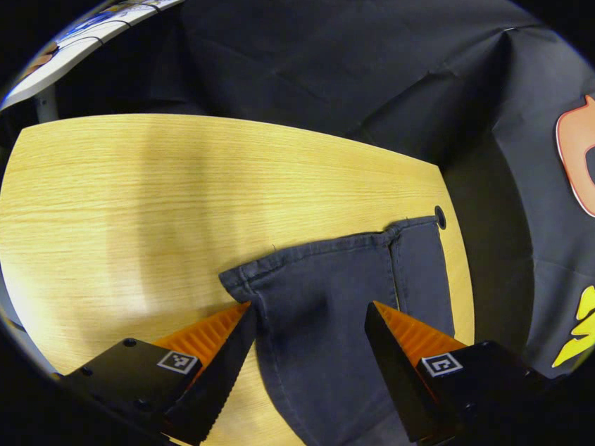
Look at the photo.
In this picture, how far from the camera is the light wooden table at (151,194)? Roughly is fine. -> 14 cm
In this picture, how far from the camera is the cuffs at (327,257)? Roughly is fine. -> 20 cm
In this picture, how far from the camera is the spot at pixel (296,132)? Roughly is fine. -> 22 cm
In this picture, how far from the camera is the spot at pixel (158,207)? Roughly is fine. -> 14 cm
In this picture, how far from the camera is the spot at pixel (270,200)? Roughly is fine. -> 19 cm
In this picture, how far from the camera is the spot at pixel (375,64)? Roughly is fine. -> 39 cm
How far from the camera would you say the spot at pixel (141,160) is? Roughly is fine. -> 14 cm
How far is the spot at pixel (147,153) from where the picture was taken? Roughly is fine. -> 14 cm
